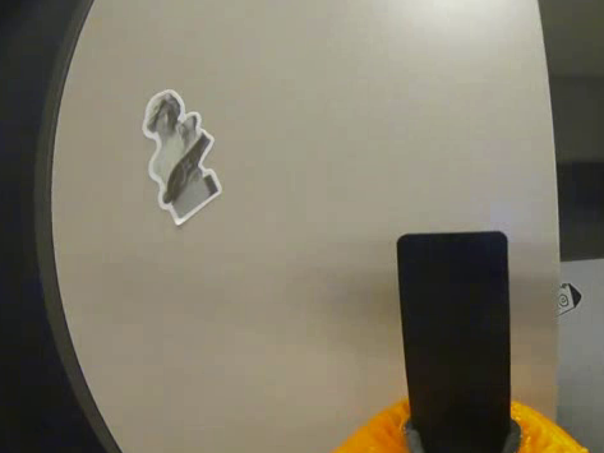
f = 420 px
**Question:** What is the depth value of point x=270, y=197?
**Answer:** 0.162 meters

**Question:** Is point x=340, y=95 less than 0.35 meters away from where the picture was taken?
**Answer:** Yes

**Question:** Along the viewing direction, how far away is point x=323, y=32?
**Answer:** 0.155 meters

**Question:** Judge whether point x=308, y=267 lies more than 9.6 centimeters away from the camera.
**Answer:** Yes

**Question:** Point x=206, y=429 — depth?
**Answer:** 0.182 meters

